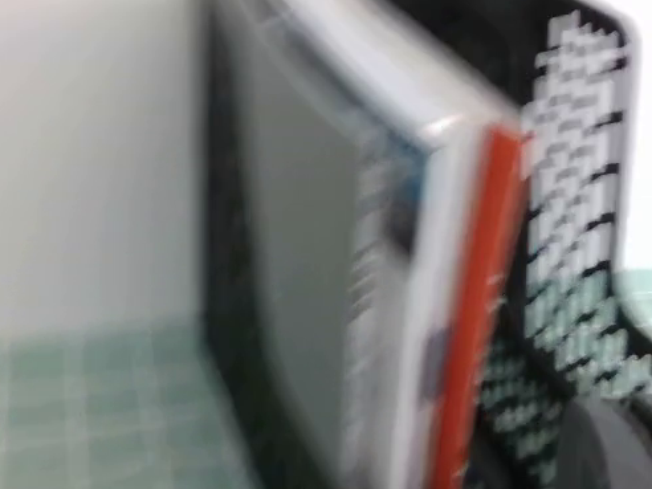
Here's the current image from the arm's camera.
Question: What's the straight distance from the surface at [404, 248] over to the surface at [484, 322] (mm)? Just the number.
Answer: 54

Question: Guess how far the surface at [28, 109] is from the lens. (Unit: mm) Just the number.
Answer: 507

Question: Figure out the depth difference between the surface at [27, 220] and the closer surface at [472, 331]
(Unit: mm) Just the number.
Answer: 217

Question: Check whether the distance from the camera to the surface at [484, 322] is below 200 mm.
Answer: no

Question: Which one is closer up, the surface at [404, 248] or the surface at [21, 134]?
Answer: surface at [404, 248]

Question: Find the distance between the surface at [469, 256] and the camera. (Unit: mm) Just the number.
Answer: 314

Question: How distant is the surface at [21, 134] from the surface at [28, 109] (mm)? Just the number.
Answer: 18

